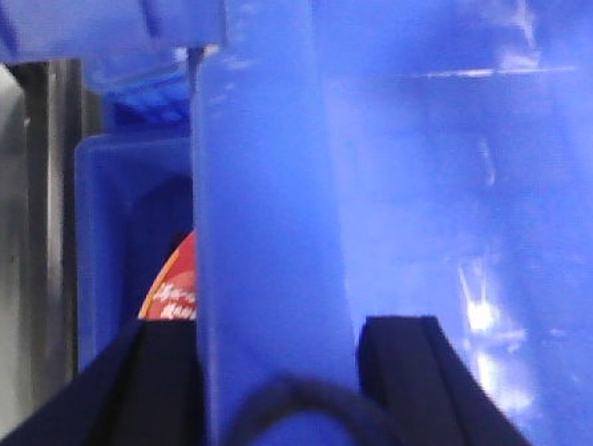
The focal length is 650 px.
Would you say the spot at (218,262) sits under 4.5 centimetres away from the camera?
No.
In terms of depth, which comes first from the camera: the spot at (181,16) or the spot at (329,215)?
The spot at (329,215).
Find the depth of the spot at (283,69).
About 12.6 centimetres.
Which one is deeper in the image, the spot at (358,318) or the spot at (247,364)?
The spot at (358,318).
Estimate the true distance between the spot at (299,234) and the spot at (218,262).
About 1.5 centimetres.
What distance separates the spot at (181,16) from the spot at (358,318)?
About 15.0 centimetres.
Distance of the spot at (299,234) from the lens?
About 11.0 centimetres.
